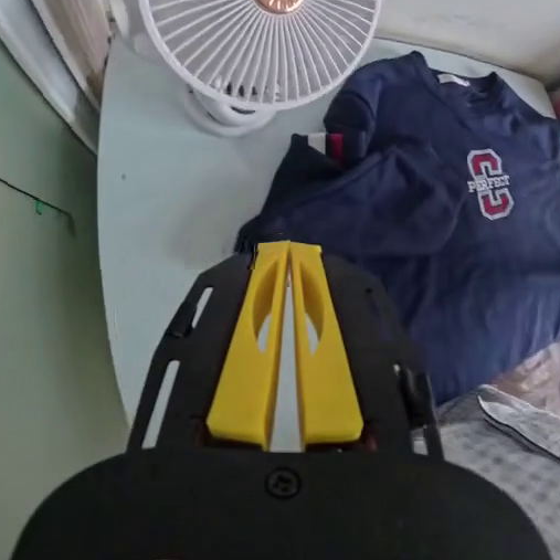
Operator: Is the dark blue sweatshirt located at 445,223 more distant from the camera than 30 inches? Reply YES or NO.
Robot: NO
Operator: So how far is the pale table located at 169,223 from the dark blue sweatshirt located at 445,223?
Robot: My estimate is 15.7 inches.
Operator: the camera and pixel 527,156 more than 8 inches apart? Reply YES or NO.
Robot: YES
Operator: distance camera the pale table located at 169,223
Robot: 14.6 inches or so.
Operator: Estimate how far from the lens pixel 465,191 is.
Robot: 17.8 inches.
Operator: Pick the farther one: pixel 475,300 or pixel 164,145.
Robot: The farther one is pixel 475,300.
